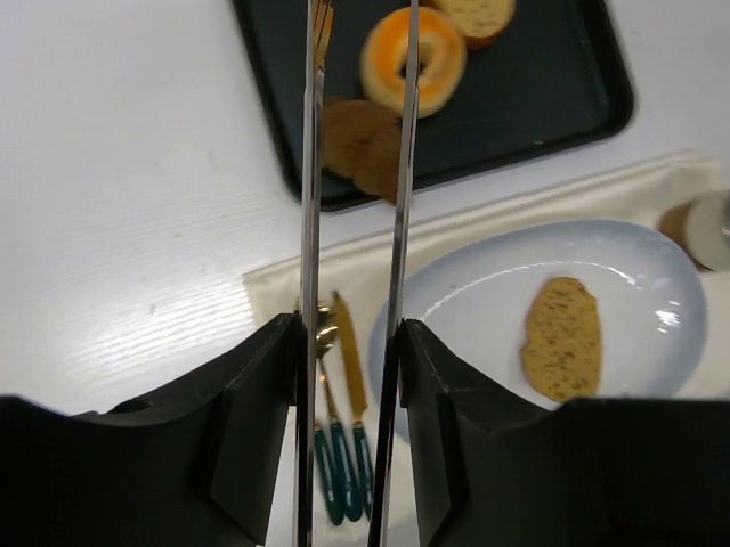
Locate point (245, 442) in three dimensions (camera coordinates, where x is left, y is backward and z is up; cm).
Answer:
(2.5, -9.3, -3.4)

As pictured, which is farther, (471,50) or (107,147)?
(471,50)

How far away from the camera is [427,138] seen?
40.6 cm

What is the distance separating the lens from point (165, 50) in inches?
14.70

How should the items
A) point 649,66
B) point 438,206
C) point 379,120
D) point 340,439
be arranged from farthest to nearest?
point 649,66
point 438,206
point 340,439
point 379,120

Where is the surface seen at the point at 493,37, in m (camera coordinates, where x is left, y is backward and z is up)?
(-0.116, -0.402, 0.218)

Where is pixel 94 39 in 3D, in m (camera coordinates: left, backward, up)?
(0.223, -0.365, 0.196)

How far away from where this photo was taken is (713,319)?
1.430 ft

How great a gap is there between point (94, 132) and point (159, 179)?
63mm

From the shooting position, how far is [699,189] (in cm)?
43.6

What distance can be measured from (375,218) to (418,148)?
0.247 ft

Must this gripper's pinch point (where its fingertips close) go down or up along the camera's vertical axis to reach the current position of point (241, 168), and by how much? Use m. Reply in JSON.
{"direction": "up", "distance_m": 0.109}

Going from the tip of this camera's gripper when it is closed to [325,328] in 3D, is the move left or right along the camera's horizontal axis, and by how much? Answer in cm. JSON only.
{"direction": "left", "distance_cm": 2.6}

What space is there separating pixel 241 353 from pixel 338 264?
0.272m

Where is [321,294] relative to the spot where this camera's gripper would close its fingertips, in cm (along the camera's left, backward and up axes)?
(3.1, -22.8, 0.2)

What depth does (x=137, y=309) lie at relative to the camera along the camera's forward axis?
14.09 inches

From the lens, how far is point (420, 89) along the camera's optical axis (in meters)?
0.368

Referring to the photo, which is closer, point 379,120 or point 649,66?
point 379,120

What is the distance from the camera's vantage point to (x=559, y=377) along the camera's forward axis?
373 millimetres

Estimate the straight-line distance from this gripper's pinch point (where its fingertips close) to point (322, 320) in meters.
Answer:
0.216

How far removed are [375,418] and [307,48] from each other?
32.7 cm

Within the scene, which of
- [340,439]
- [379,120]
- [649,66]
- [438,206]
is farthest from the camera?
[649,66]

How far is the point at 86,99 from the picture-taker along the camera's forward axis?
361 mm

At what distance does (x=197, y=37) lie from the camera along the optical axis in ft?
1.240

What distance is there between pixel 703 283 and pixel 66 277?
57.5 centimetres

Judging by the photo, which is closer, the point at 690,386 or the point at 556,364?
the point at 556,364

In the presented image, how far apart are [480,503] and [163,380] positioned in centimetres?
35.2
